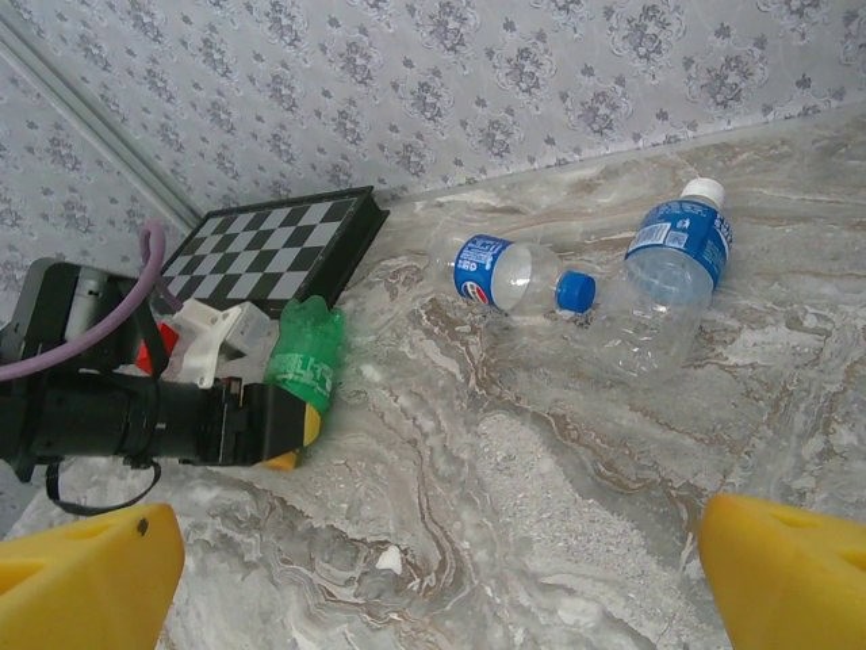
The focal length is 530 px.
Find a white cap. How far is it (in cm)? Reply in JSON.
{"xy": [708, 188], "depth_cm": 38.7}
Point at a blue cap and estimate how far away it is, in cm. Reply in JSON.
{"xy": [575, 290], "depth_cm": 39.8}
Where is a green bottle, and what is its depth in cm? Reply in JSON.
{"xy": [302, 364], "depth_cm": 46.4}
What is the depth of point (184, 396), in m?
0.377
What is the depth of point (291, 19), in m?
0.557
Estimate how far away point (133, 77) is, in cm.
68.7
